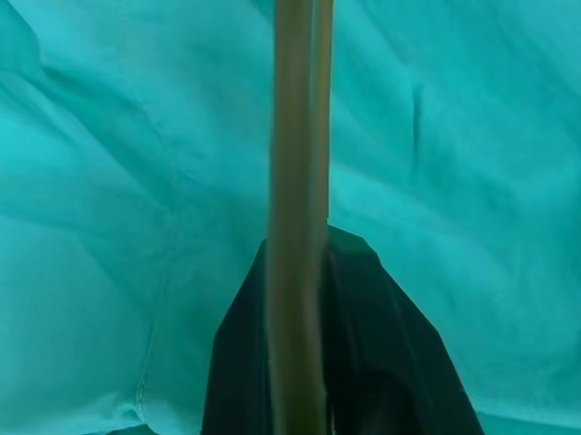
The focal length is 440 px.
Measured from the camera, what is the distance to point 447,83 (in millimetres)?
132

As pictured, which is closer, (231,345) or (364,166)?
(231,345)

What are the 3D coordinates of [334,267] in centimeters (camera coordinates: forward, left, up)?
(7.5, -0.7, -0.8)

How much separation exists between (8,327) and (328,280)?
10.2 centimetres

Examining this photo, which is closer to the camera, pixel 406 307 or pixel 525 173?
pixel 406 307

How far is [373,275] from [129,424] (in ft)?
0.219

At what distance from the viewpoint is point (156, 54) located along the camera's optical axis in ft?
0.422

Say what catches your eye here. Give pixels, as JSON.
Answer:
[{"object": "wire", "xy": [294, 156]}]

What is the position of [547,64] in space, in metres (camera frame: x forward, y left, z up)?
(0.127, -0.075, 0.045)

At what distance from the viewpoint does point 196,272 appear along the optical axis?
11.8cm

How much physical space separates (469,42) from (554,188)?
1.98 inches

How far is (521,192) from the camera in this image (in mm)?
124

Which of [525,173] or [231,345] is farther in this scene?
[525,173]

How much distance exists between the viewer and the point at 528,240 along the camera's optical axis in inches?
4.74

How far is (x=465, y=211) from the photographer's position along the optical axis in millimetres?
123

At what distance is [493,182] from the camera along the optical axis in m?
0.125

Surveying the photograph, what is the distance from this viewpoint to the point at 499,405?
0.108 metres
